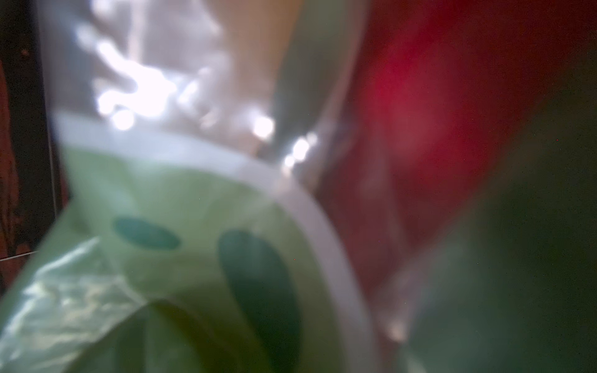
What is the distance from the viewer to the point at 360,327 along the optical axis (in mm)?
90

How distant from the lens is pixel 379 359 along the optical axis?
3.52 inches

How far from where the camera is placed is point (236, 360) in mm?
64

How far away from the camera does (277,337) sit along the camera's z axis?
9.9 cm

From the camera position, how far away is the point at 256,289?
0.341 feet
